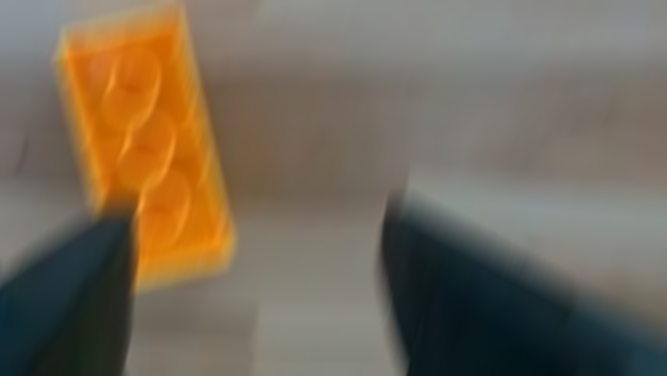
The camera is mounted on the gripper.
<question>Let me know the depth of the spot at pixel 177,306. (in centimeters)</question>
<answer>I'd estimate 20.3 cm.</answer>
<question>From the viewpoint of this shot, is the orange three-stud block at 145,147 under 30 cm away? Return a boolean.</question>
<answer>True</answer>
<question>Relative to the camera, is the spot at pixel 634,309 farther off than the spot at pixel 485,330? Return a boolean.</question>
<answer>True</answer>
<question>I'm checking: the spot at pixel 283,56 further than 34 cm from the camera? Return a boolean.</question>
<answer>False</answer>
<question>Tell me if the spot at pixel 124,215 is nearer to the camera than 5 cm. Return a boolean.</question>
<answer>False</answer>
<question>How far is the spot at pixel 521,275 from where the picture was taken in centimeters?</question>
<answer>The camera is 8.8 cm from the spot at pixel 521,275.</answer>
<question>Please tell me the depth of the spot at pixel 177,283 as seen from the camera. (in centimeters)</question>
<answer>Roughly 20.2 cm.</answer>
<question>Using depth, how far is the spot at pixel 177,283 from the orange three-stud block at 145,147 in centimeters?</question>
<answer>I get 5.2 cm.</answer>
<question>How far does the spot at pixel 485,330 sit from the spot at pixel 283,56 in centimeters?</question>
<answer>~13.0 cm</answer>
